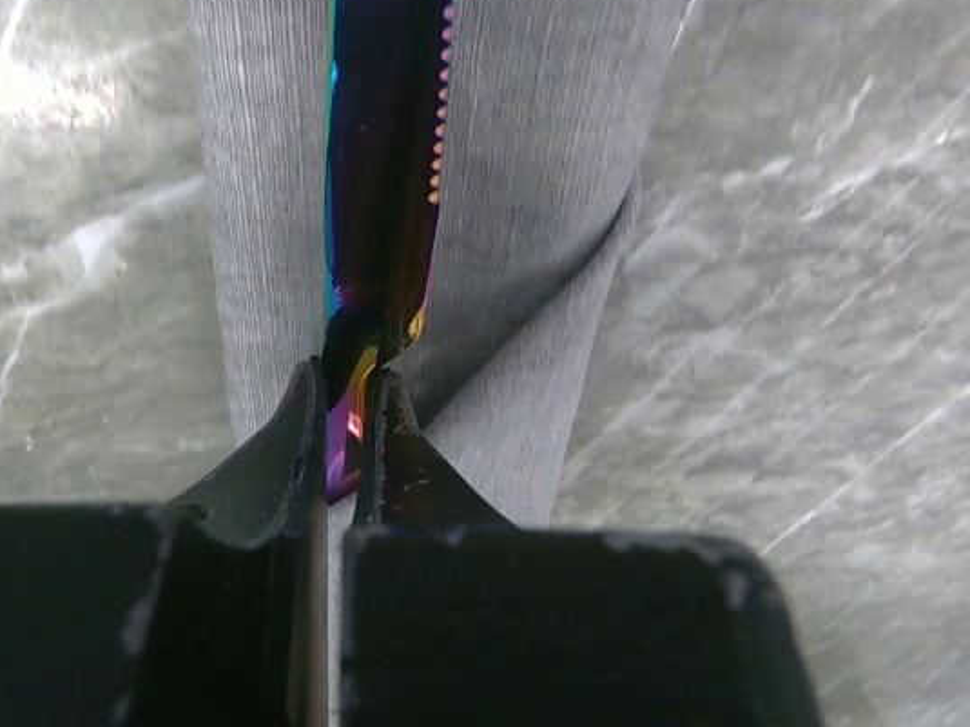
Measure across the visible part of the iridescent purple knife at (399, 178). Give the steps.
Real span ≈ 2.1 cm
Edges: (328, 176), (440, 180)
Apparent span = sqrt((440 - 328)^2 + (180 - 176)^2) = 112 px
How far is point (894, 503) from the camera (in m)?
0.262
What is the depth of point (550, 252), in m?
0.155
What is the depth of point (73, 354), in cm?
16.6
